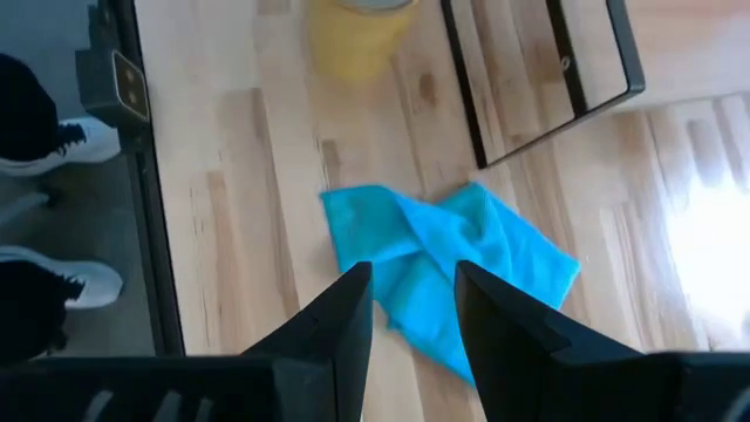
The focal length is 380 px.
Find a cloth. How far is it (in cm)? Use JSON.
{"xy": [440, 264], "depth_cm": 33.4}
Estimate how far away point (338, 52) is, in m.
0.305
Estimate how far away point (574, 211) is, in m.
0.387
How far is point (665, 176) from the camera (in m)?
0.411
